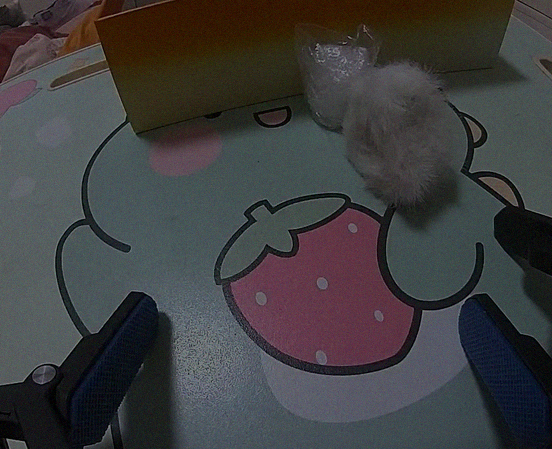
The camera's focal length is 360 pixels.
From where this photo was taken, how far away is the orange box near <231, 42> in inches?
5.8
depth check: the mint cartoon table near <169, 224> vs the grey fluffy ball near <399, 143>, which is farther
mint cartoon table
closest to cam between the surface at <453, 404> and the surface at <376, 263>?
surface at <453, 404>
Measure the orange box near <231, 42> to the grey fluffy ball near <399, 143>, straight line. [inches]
3.5
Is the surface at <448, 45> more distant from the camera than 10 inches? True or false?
False
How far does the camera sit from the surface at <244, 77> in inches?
6.5
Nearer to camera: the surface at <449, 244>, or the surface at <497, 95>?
surface at <449, 244>
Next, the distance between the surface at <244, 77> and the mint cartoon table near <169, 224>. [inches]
3.2
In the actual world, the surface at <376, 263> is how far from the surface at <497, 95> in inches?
5.8
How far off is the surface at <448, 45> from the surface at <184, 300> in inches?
7.6
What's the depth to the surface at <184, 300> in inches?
4.8
